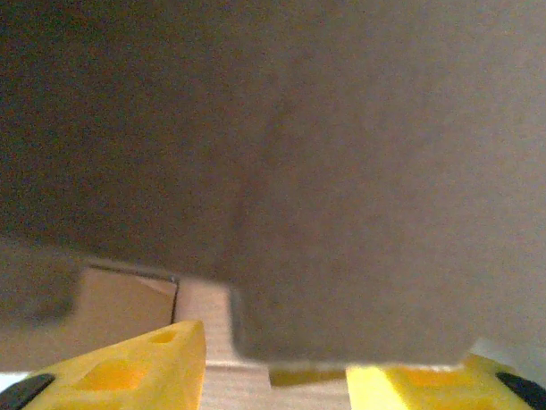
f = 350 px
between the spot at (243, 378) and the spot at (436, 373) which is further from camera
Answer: spot at (243, 378)
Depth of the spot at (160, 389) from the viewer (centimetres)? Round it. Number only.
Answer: 6
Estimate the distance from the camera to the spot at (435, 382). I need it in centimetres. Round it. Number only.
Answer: 6
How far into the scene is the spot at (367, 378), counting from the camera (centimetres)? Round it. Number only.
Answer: 8
